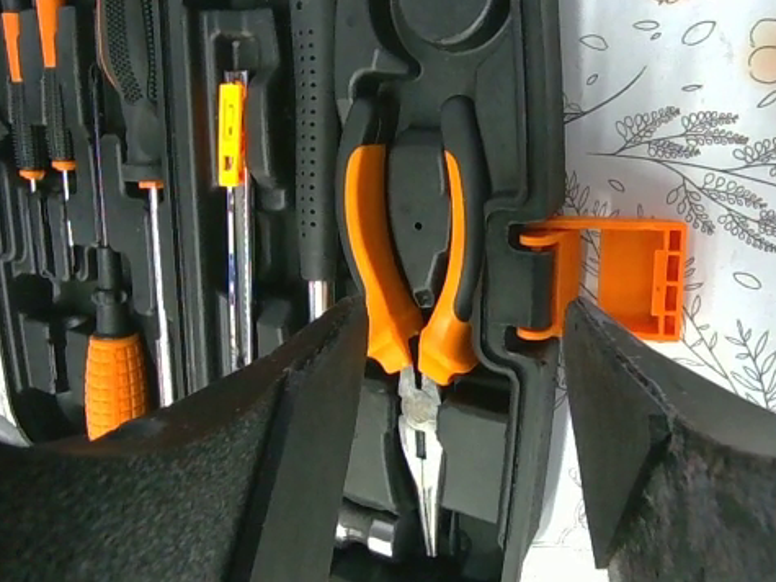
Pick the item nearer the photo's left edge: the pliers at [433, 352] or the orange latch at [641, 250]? The pliers.
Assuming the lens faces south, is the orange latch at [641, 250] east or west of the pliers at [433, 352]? West.
